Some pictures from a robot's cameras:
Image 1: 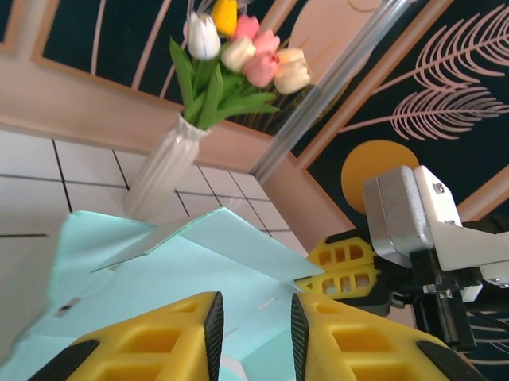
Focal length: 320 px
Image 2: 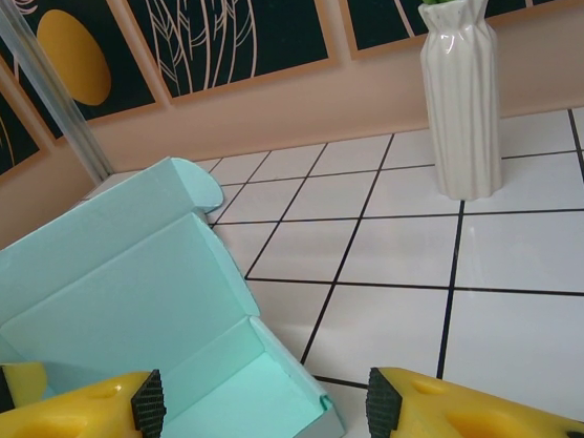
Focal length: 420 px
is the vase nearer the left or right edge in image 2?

Right

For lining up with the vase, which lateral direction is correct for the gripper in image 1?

Left

